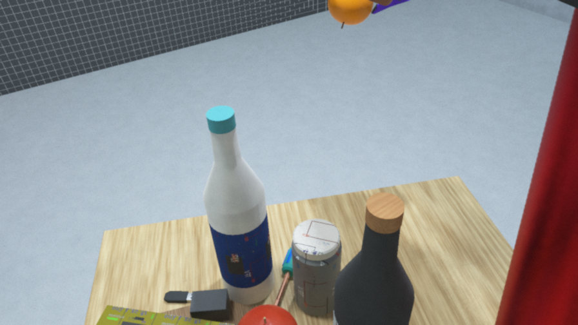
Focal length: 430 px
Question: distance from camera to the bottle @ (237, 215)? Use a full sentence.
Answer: The camera sees the bottle @ (237, 215) at a depth of 50.5 cm.

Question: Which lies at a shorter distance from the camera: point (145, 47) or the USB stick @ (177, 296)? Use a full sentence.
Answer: Weighing point (145, 47) against the USB stick @ (177, 296) for camera distance, the nearer is the USB stick @ (177, 296).

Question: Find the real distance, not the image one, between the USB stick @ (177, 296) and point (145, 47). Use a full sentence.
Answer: The distance from the USB stick @ (177, 296) to point (145, 47) is 236.7 cm.

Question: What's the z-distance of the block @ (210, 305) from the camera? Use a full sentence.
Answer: Relative to the camera, the block @ (210, 305) sits at a depth of 58.9 cm.

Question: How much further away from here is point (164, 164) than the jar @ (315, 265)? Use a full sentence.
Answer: Point (164, 164) is more remote from the camera than the jar @ (315, 265) by 134.8 cm.

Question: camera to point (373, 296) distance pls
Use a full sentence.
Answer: The depth of point (373, 296) is 38.0 cm.

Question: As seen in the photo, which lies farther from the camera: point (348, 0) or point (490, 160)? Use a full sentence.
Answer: Of point (348, 0) and point (490, 160), the camera is farther from point (490, 160).

